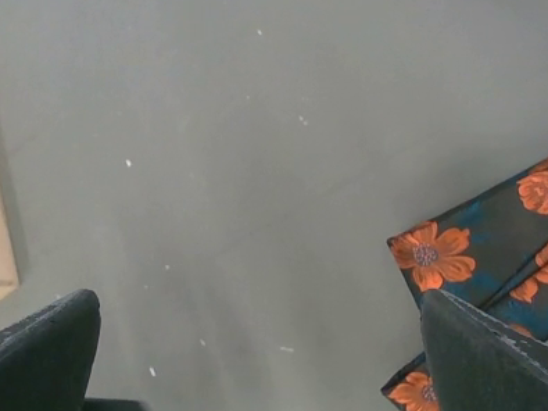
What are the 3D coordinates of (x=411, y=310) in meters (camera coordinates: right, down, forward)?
(0.087, 0.067, 0.344)

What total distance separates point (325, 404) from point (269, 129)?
0.669ft

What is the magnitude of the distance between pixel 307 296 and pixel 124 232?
0.643 feet

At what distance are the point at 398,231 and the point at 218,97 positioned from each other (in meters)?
0.19

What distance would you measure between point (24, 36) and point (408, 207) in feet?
1.58

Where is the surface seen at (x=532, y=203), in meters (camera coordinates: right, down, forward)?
(0.138, -0.001, 0.290)

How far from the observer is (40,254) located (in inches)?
21.78

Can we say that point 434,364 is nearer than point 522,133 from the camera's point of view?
Yes

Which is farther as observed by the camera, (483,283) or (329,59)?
(329,59)

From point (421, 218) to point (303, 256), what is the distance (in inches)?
3.52

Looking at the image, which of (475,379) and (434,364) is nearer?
(475,379)

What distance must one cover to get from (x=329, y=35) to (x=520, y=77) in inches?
5.40

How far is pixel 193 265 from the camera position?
0.44m

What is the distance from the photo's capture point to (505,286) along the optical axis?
0.29 metres

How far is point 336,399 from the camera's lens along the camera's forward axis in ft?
1.20

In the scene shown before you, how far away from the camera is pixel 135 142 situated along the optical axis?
49.5cm

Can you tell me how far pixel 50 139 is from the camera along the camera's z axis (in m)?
0.56

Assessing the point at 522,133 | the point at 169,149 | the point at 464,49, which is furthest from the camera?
the point at 169,149

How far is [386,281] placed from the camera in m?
0.35

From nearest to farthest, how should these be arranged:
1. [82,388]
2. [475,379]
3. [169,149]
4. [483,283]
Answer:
[475,379], [82,388], [483,283], [169,149]

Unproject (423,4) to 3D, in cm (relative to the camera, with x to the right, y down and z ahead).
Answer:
(9.8, -13.2, 36.1)

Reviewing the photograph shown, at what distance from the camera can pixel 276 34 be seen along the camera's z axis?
1.384ft

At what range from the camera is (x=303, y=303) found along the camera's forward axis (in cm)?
38.6
